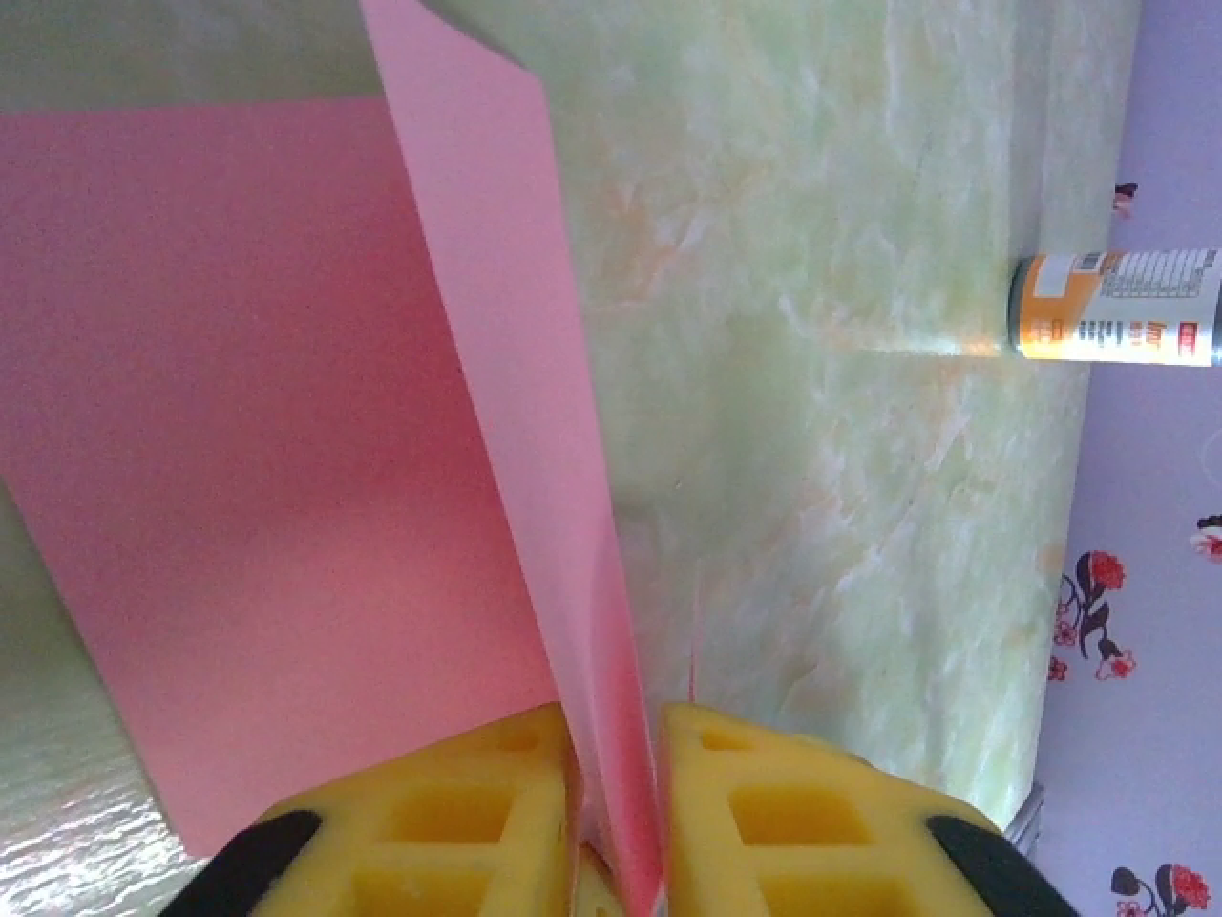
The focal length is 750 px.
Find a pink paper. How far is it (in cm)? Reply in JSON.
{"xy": [243, 463], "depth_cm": 10.8}
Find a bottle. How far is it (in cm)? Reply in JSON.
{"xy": [1114, 306], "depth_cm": 34.8}
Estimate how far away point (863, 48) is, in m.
0.232
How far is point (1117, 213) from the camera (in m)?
0.580
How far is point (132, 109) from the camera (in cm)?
9.3
